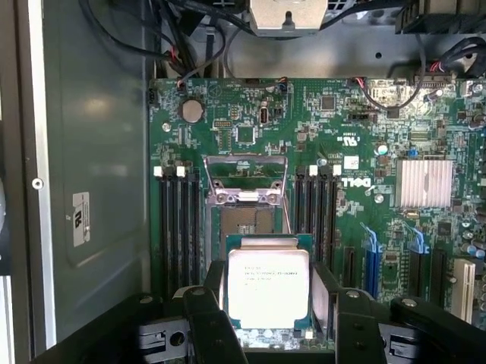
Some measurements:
1. The silver heatsink at (423,182) — how wide is it in reality?
1) 3 inches
2) 2 inches
2
2. The cpu cover at (247,172) from the silver heatsink at (423,182), distance?
1) 6 inches
2) 11 inches
3) 3 inches
4) 21 inches
1
